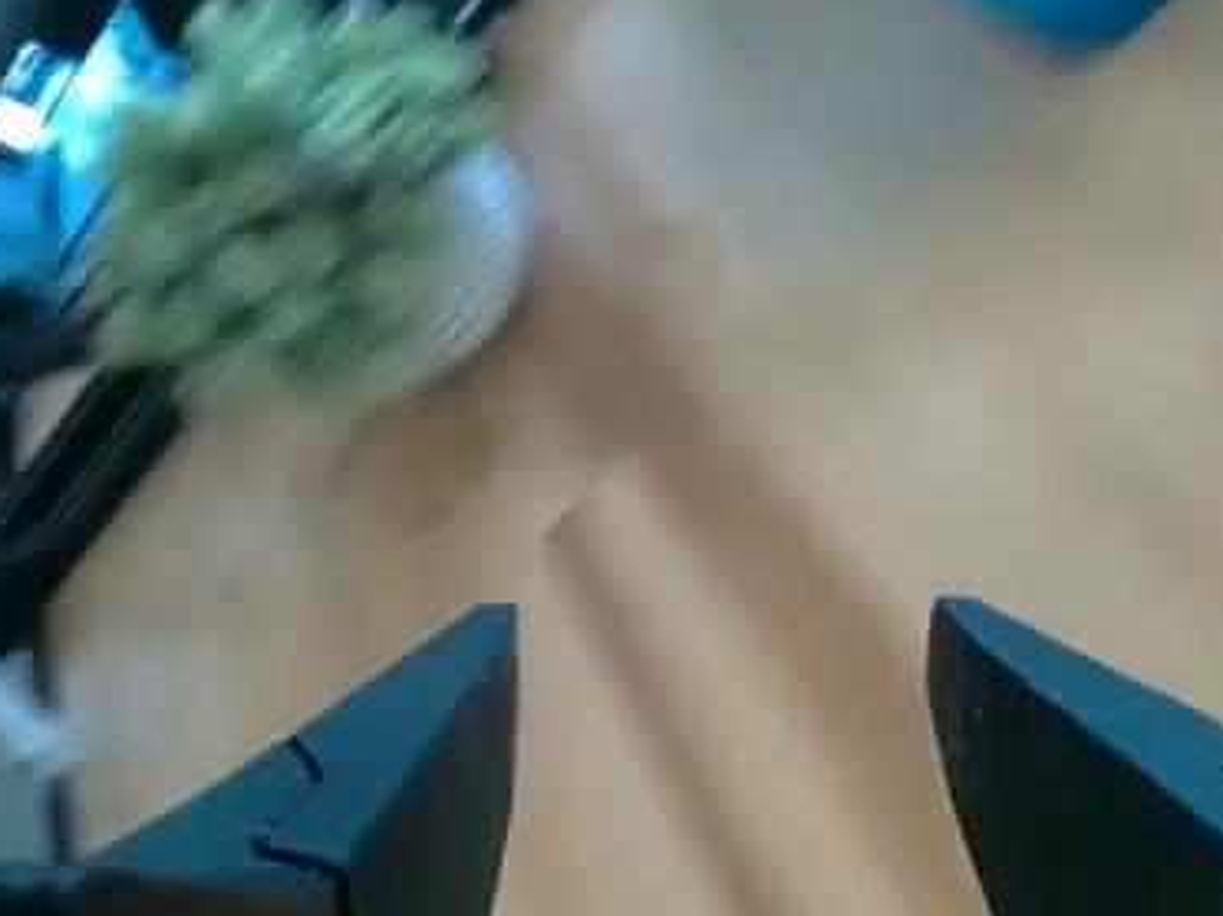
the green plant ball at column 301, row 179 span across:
10.7 centimeters
